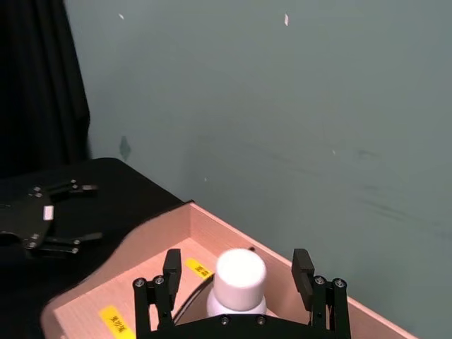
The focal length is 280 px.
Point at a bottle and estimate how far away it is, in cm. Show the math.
Position in the image: (241, 272)
Edge pixels: (213, 282), (264, 281)
Size in pixels = √((264 - 213)² + (282 - 281)²) = 51 px
Physical size ≈ 3.5 cm
Distance from the camera = focal length × physical size / size in pixels = 280 × 3.5 / 51 = 19.2 cm
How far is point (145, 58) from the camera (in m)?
0.595
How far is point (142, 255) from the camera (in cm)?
32.7
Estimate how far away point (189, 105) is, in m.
0.532
